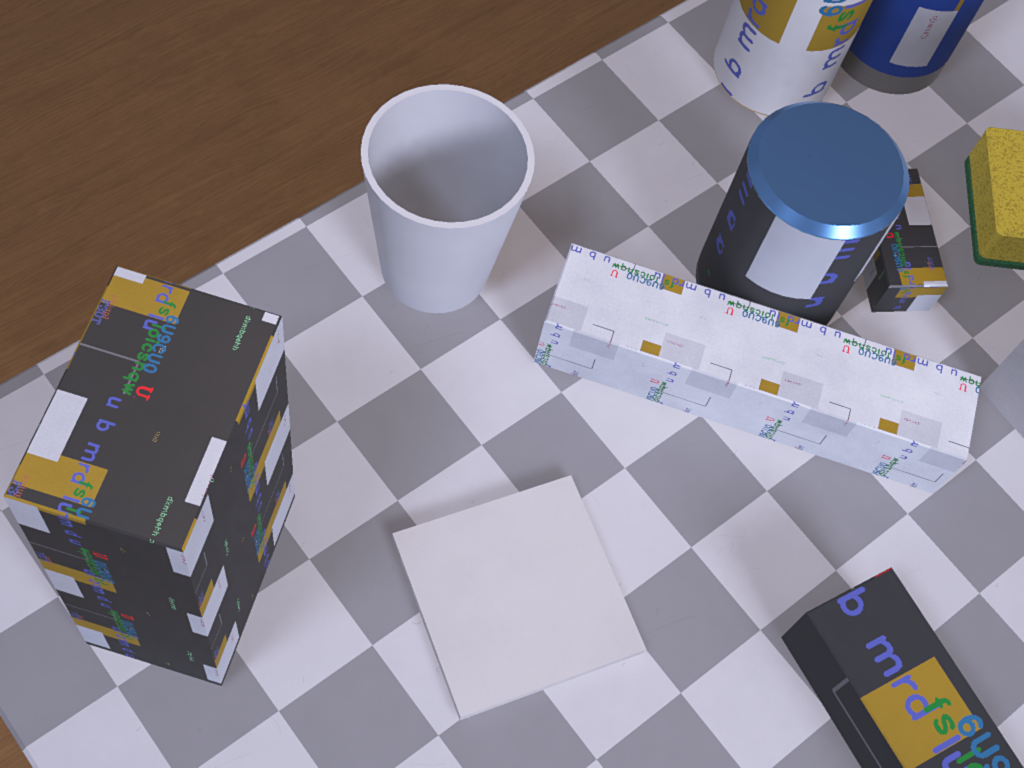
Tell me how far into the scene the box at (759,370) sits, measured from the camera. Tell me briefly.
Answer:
About 65 cm.
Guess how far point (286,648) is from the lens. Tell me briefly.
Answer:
Its depth is about 61 cm.
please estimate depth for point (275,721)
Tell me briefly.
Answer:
It's 60 cm away.
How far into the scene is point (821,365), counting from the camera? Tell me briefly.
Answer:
The depth is 66 cm.
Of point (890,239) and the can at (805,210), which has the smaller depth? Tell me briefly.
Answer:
Should be the can at (805,210).
